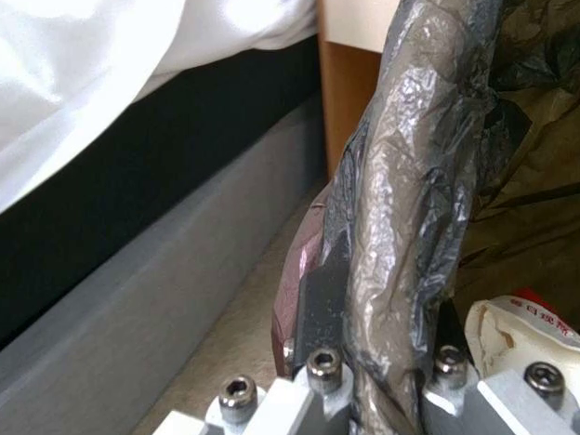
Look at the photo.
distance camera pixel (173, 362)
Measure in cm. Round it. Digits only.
64

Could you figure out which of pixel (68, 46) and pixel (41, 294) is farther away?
pixel (41, 294)

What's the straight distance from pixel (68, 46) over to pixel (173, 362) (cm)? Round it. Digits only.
36

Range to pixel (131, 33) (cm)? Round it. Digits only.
42

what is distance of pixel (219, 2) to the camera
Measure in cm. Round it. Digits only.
51

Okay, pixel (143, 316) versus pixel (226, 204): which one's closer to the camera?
pixel (143, 316)

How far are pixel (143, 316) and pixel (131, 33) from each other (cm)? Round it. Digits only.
27

